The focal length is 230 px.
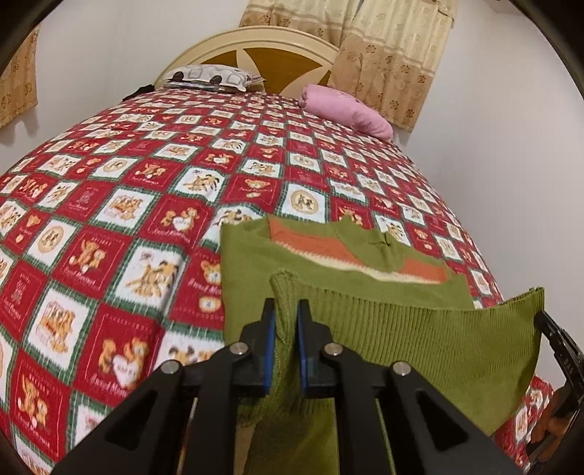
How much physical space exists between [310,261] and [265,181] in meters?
0.177

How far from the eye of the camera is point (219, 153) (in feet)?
1.312

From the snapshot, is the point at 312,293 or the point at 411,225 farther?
the point at 411,225

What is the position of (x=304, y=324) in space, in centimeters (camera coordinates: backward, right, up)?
(-9.5, 0.9, -3.4)

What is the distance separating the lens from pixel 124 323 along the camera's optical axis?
15.2 centimetres

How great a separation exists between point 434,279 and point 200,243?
35.2 cm

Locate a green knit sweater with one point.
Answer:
[420, 329]

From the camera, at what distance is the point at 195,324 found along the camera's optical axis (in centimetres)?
17.4

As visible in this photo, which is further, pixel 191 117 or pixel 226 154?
pixel 191 117

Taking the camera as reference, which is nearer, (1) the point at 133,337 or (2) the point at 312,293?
(2) the point at 312,293

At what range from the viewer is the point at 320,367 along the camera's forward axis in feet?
0.234

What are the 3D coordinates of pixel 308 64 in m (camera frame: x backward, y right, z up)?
(-1.056, 0.147, 1.165)

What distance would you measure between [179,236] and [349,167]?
1.509ft

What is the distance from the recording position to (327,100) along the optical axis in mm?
922

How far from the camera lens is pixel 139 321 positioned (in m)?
0.159

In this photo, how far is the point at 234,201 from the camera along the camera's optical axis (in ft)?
0.987

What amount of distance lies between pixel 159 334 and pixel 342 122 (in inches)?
44.10

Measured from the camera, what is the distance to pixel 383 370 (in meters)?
0.067
